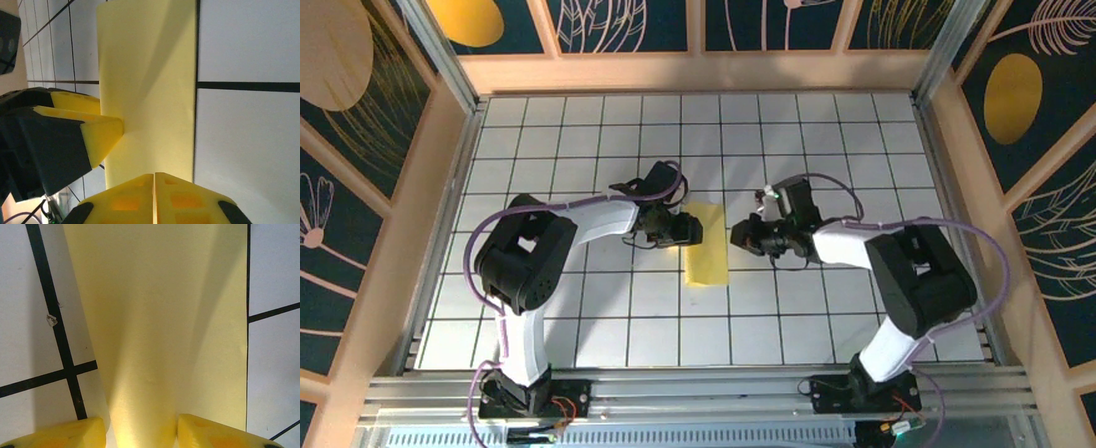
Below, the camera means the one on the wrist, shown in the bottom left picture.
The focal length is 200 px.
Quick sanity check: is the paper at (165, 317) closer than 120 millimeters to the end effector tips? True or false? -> True.
